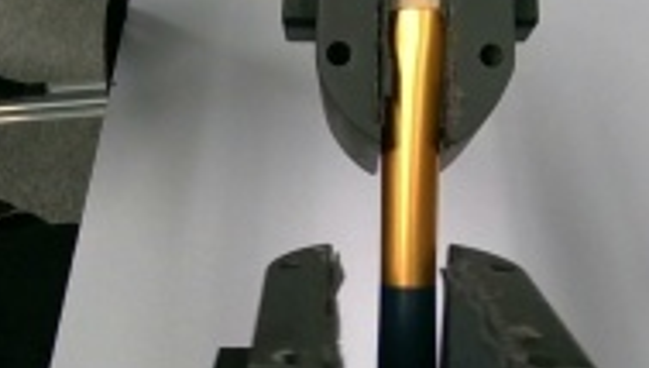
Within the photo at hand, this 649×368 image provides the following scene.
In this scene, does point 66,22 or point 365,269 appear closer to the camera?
point 365,269

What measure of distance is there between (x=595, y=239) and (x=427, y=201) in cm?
20.9

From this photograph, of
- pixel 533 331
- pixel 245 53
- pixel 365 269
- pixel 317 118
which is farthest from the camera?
pixel 245 53

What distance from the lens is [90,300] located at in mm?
286

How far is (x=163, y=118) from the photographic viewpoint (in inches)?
13.73

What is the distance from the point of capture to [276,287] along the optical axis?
0.091m

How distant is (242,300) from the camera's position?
279 mm

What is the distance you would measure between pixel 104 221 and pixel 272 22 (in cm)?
14.0

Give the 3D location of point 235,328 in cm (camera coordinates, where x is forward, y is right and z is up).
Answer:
(27.2, -3.3, -5.3)

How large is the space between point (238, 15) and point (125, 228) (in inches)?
5.51

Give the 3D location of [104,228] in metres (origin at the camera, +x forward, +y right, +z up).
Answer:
(0.309, -0.092, -0.019)

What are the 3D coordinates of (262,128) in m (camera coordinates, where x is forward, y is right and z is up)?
(0.338, -0.028, 0.024)

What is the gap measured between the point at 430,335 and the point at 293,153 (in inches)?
9.31

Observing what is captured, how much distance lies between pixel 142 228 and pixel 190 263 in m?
0.029

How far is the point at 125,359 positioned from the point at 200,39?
179 millimetres

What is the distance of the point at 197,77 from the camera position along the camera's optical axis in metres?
0.365

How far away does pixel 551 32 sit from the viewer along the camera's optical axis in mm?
361

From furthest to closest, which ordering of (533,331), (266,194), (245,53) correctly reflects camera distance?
(245,53) → (266,194) → (533,331)

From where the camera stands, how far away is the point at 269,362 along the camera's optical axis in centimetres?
7.4

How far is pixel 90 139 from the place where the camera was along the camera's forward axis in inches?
50.97

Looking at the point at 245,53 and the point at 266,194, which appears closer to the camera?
the point at 266,194

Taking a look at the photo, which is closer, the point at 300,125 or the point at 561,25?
the point at 300,125

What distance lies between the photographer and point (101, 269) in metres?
0.295
